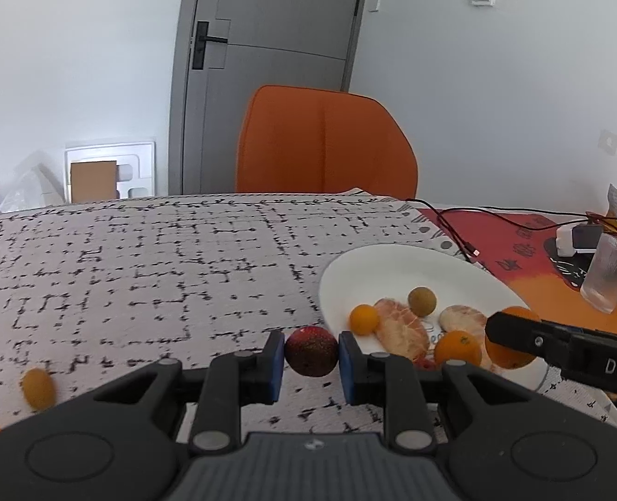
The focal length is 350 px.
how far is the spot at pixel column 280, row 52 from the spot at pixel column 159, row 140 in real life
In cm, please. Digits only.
71.3
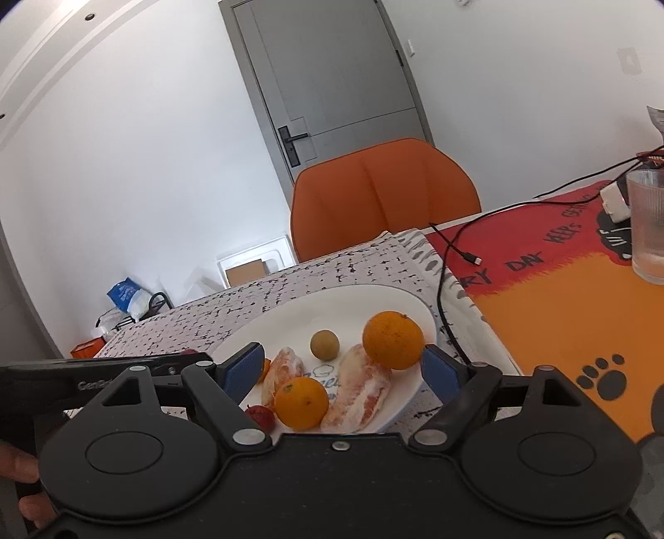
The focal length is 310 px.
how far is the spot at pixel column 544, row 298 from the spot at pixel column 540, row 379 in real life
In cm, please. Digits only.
22.1
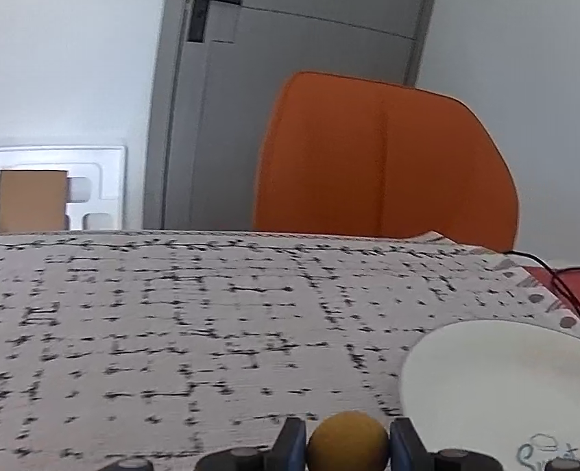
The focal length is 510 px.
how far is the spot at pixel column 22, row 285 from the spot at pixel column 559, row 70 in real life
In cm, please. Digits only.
120.2
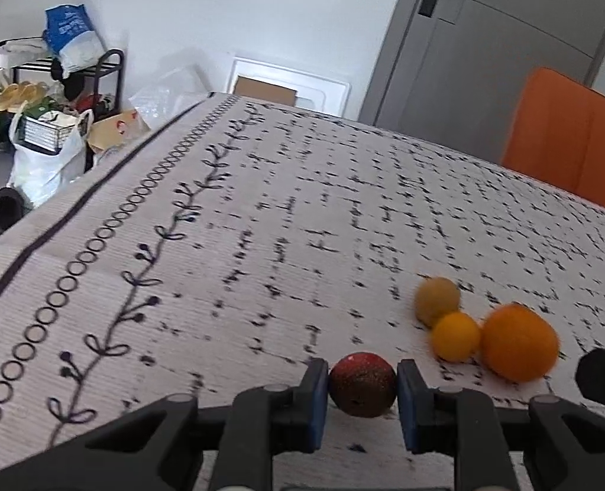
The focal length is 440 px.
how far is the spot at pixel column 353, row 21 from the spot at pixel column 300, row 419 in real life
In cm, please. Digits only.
166.8
